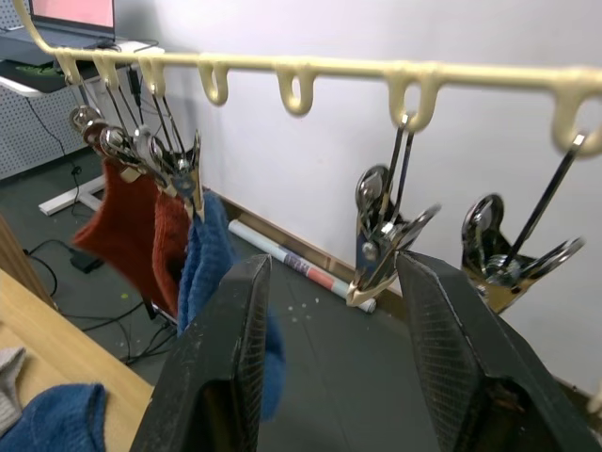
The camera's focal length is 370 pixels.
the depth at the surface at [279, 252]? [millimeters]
1384 millimeters

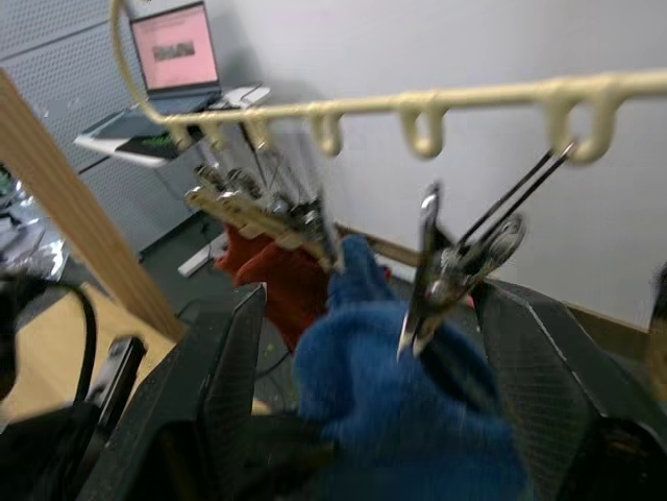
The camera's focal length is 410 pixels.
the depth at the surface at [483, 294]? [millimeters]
103 millimeters

